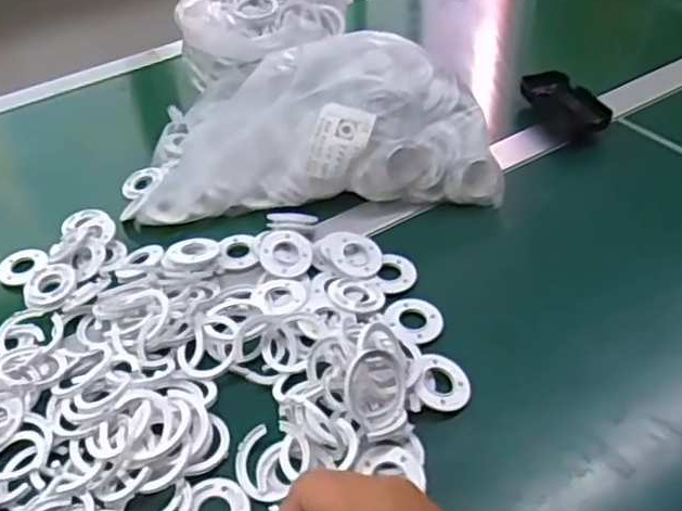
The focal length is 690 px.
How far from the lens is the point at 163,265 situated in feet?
1.857

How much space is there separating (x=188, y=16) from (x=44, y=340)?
0.339 meters

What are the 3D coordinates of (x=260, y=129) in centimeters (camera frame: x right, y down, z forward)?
(-7.6, -11.9, 64.3)

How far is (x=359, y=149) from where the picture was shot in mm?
607

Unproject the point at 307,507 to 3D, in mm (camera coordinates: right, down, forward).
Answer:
(-17, 122, 333)

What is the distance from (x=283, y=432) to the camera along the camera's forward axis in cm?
45.4

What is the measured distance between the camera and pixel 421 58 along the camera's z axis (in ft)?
2.154

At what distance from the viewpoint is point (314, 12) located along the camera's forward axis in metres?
0.752

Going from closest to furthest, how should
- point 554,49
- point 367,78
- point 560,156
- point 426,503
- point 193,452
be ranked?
point 426,503 → point 193,452 → point 367,78 → point 560,156 → point 554,49

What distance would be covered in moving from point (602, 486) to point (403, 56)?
40.2cm

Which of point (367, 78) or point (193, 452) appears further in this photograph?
point (367, 78)

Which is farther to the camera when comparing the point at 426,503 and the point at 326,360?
the point at 326,360

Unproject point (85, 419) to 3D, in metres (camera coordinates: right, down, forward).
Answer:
(-0.174, 0.112, 0.456)

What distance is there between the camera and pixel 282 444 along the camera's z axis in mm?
445

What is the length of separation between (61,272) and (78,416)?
164 millimetres

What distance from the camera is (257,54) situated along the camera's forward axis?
67.5 cm

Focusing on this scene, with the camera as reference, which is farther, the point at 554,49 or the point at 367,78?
the point at 554,49

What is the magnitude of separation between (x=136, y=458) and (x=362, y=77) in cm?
37.9

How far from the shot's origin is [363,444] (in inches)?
17.53

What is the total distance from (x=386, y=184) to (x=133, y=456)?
319 millimetres

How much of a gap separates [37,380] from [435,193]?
14.74 inches

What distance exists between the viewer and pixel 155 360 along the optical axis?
49.9cm

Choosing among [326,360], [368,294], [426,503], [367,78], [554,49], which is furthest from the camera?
[554,49]
